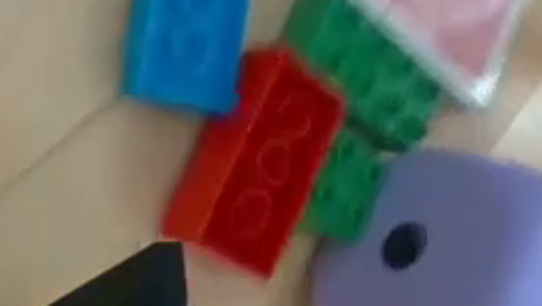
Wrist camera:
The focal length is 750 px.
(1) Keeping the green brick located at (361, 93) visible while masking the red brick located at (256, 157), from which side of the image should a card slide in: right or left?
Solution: left
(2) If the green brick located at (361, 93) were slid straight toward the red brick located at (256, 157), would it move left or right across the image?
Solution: left
